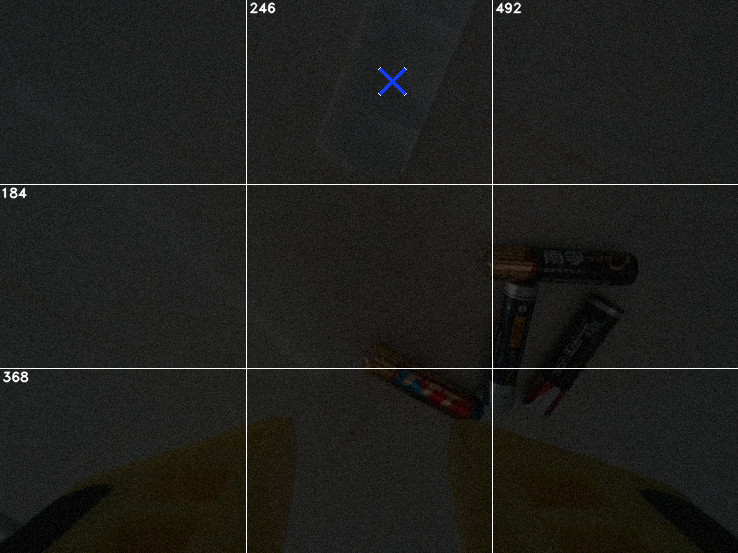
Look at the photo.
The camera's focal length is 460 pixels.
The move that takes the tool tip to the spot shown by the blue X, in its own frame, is 0.5 cm right, 6.5 cm up and 6.0 cm forward.
